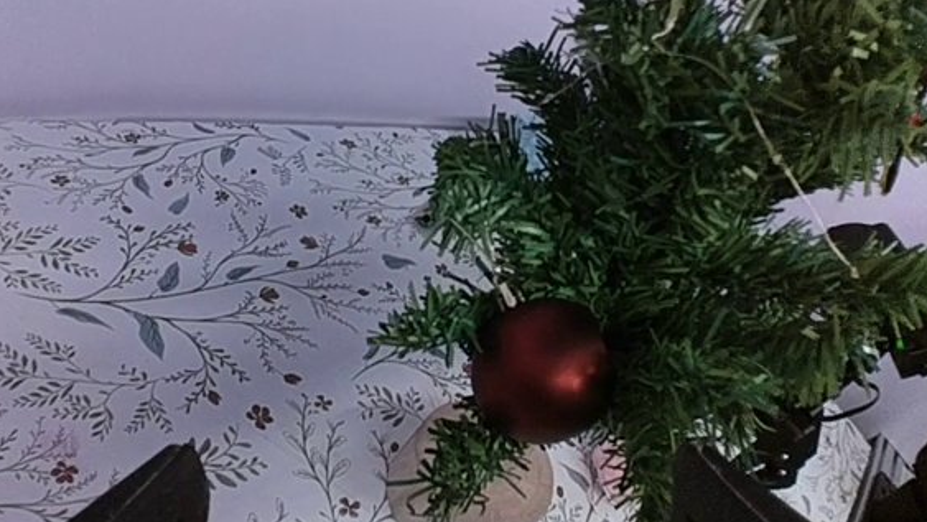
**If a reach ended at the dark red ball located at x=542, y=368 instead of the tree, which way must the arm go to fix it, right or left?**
right

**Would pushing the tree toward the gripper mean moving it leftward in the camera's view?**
yes

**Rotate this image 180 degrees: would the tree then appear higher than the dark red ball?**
no

